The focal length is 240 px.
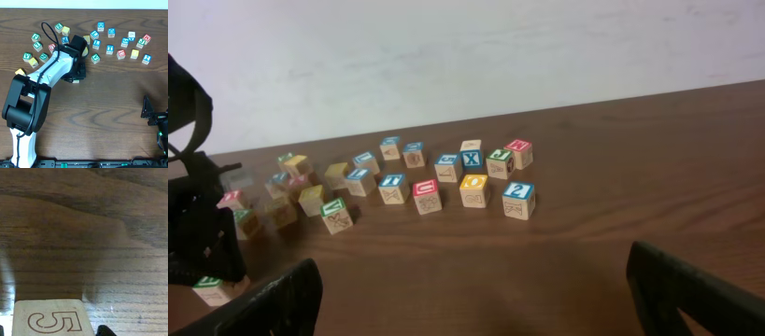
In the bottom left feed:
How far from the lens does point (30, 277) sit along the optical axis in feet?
0.326

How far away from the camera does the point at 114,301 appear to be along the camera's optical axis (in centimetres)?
11.2

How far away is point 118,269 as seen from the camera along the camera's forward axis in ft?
0.351

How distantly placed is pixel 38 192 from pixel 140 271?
0.055m

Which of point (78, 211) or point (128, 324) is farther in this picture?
point (128, 324)

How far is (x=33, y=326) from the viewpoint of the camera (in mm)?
85

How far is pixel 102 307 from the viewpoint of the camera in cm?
11.2

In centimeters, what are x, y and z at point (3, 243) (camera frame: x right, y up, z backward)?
(-3.2, 0.3, -9.2)

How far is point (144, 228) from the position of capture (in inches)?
4.05

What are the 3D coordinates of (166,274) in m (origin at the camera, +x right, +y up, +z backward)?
(0.036, -0.010, -0.113)

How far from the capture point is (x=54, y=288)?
0.103m

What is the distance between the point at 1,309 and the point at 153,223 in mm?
74

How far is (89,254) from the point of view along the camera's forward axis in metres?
0.102

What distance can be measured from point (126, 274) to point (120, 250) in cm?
1.2

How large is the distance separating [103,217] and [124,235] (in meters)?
0.012

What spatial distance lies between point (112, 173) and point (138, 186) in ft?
0.038

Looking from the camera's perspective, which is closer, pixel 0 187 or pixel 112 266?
pixel 0 187

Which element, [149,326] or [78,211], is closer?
[78,211]

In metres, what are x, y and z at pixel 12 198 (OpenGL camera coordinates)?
(-0.026, 0.020, -0.087)

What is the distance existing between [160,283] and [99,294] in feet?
0.092

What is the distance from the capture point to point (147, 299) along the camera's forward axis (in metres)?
0.116
